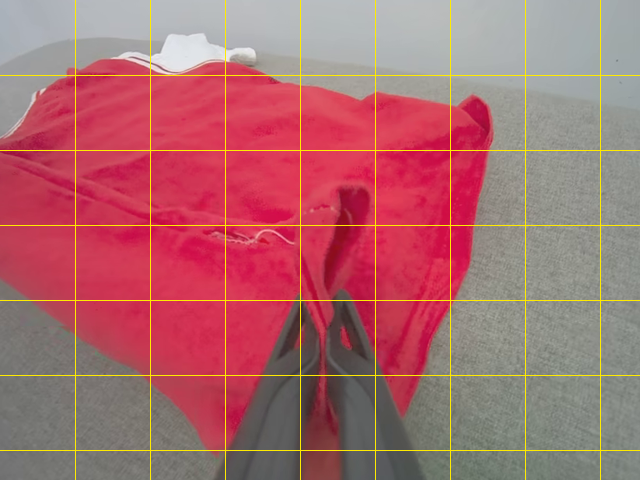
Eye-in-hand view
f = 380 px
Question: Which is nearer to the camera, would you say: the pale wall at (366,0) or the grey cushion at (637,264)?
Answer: The grey cushion.

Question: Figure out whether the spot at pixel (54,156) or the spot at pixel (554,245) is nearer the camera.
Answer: The spot at pixel (554,245).

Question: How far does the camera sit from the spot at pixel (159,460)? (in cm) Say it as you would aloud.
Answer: Fifteen centimetres.

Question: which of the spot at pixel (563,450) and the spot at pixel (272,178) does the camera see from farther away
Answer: The spot at pixel (272,178).

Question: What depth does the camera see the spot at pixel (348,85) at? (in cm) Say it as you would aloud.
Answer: Thirty-four centimetres.

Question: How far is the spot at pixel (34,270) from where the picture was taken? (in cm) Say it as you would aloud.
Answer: Eighteen centimetres.

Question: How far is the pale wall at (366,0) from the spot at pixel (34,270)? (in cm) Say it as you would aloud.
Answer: Fifty-one centimetres.

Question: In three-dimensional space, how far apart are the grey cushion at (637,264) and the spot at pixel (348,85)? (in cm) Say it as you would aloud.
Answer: Twenty-five centimetres.

